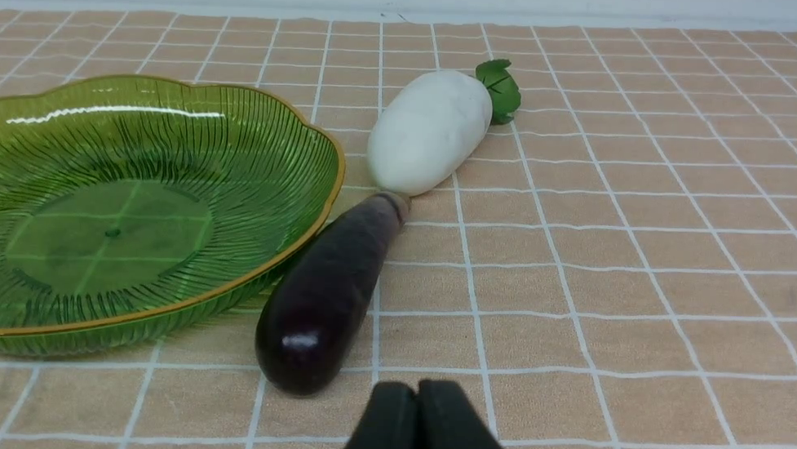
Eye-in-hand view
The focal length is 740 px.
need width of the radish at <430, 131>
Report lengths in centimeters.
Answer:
About 5.8cm.
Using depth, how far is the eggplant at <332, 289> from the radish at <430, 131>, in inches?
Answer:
About 6.2in.
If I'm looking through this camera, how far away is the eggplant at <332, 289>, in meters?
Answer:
About 0.304m.
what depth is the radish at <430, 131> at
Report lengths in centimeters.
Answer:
About 42.7cm.
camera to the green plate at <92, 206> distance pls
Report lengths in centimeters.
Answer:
About 41.9cm.
